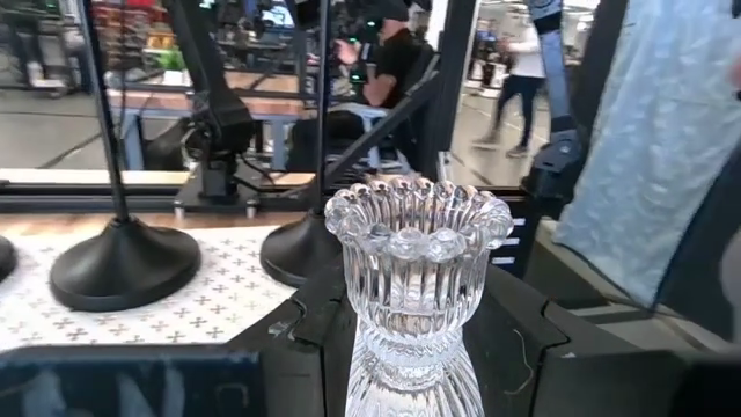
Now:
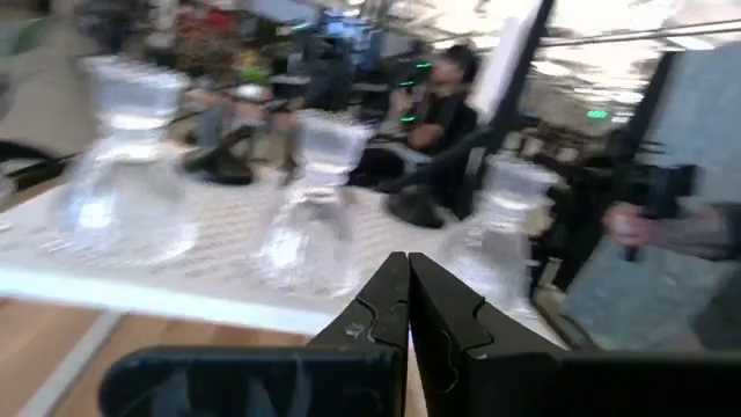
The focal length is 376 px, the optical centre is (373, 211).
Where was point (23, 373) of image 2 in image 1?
out of view
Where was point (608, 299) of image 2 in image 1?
[600, 219]
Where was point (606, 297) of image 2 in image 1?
[598, 217]
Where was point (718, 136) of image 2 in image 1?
[689, 24]
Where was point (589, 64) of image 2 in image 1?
out of view
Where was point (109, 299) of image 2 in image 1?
out of view
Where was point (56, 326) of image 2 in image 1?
out of view
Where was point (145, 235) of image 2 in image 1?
out of view
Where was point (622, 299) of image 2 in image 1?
[614, 216]
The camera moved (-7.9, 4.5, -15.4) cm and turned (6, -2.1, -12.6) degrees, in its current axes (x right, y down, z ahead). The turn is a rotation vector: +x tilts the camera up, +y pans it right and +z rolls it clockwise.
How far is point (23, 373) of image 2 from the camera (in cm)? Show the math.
Same point in image 1: out of view, so can't triangulate
Estimated depth ≈ 27.6 cm
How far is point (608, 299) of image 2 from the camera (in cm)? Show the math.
Same point in image 1: (600, 219)
Lens distortion: small
Corrected for the turn = (600, 219) rotated by (-6, 2.1, 12.6) degrees = (611, 312)
Shift in y = 312 - 299 = 13 px
Pixels from centre = 312 - 211 = 101 px
Depth = (focal length × move down - pixels from centre × move ahead) / shift = (376 × 4.5 - 101 × (-15.4)) / 13 = (1692 - (-1555.4)) / 13 = 3247.4 / 13 = 249.8 cm
